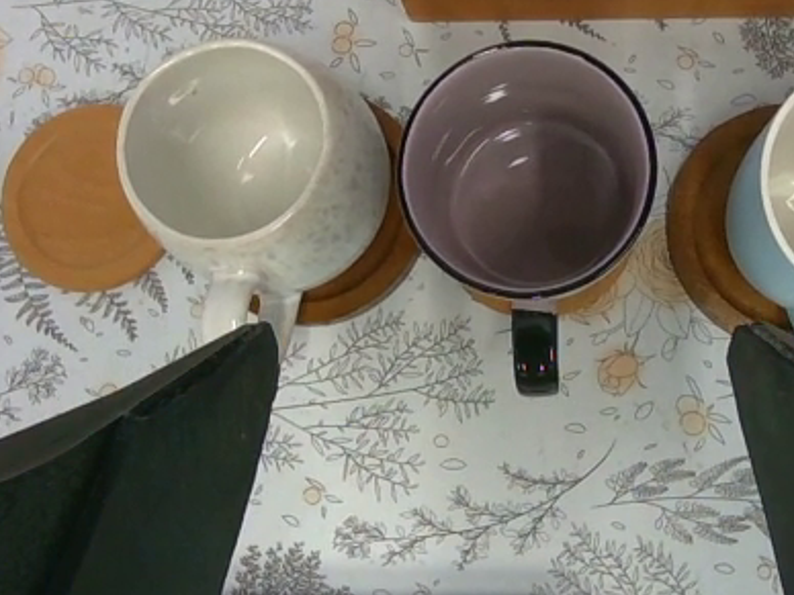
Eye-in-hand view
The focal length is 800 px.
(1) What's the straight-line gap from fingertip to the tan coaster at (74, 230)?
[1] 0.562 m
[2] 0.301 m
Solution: 2
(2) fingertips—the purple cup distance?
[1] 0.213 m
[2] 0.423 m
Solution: 1
